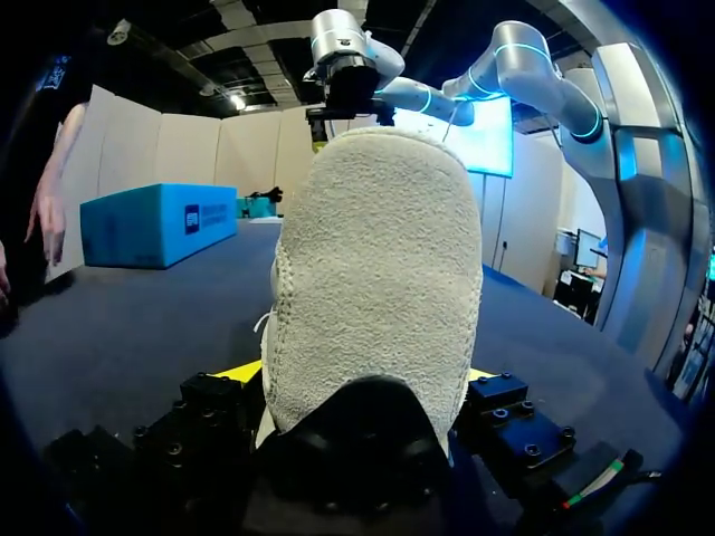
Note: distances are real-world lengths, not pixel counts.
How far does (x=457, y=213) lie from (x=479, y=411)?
64mm

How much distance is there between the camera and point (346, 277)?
62 millimetres

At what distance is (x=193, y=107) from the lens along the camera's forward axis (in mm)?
3452

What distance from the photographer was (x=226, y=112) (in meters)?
3.96

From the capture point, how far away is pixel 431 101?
1.665ft

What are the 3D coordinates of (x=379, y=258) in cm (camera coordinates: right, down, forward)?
(0.6, -0.4, 6.3)

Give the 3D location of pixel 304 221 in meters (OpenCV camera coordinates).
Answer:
(-0.015, -0.015, 0.065)

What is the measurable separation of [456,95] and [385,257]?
0.77m

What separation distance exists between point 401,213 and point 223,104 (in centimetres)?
627.2

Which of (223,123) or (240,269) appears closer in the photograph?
(240,269)

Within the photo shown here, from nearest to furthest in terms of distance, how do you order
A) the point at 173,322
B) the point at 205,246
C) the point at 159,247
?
the point at 173,322 < the point at 159,247 < the point at 205,246

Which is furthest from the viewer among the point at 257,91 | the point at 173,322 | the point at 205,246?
the point at 257,91

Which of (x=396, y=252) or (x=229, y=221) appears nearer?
(x=396, y=252)

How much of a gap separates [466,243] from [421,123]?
72.70 inches

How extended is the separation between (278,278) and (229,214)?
616 mm

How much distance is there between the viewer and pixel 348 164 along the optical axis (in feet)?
0.21

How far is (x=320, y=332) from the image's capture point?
0.200ft

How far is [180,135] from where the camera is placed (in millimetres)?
1649

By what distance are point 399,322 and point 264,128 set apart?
277.0 centimetres

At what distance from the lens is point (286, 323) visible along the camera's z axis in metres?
0.06

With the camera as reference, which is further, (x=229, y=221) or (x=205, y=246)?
(x=229, y=221)

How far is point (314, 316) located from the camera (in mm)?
62

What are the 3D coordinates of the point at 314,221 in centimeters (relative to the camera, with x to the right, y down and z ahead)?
(-1.2, -1.5, 6.5)
